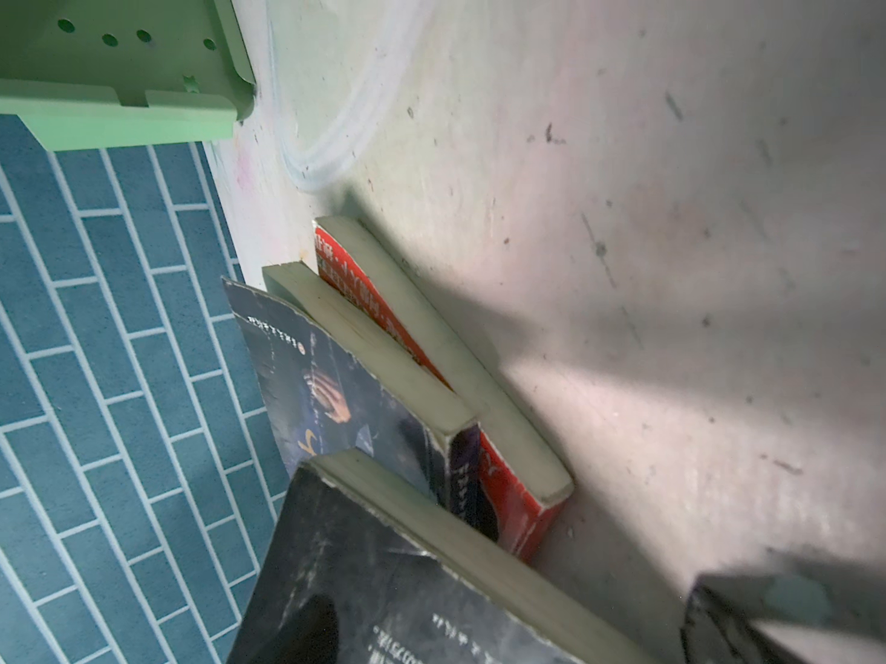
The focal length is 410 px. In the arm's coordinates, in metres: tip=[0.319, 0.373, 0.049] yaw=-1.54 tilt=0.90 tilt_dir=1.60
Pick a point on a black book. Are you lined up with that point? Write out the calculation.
Black book: at (466, 643)
Going straight down, the gripper lands at: (501, 609)
Offset right in the image ≈ -0.001 m
Offset up in the image ≈ -0.004 m
Image right, in the arm's axes = (cos(yaw), sin(yaw)) = (cos(-1.54), sin(-1.54)) = (0.031, -1.000)
Image up, in the arm's axes = (-sin(yaw), cos(yaw)) = (1.000, 0.031)
Move = offset right · image right + offset up · image up = -0.001 · (0.031, -1.000) + (-0.004) · (1.000, 0.031) = (-0.004, 0.001) m
New position = tip + move = (0.319, 0.373) + (-0.004, 0.001) = (0.315, 0.374) m
Distance to move = √((-0.004)² + 0.001²) = 0.004 m
Lined up (within 0.02 m)? 0.004 < 0.02, so yes
